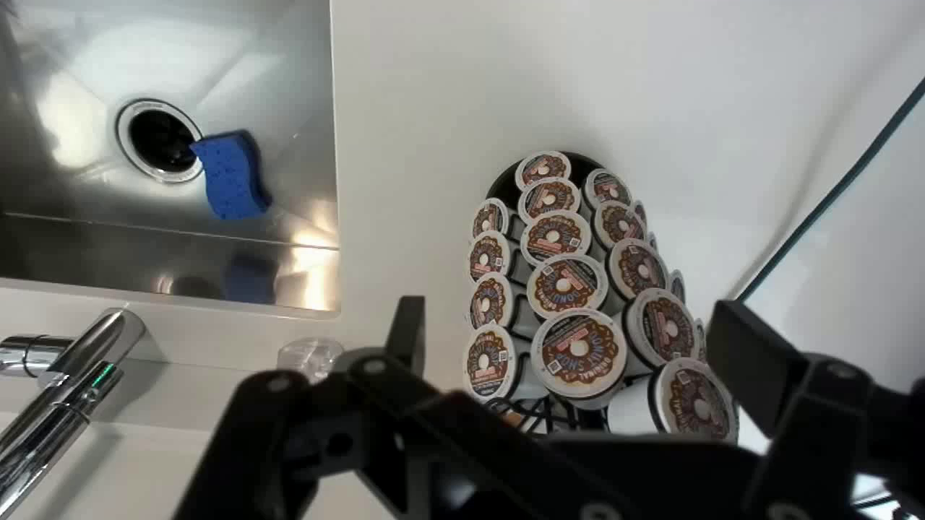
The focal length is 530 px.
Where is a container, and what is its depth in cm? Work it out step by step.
Position in the image: (579, 344)
Edge pixels: (539, 330), (621, 379)
Span in pixels = sqrt((621 - 539)^2 + (379 - 330)^2) = 96 px
Real span ≈ 5.0 cm
Depth = focal length * real span / span in pixels = 530 * 5.0 / 96 = 27.6 cm
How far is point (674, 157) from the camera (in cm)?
51.6
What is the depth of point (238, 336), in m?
0.68
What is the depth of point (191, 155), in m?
0.74
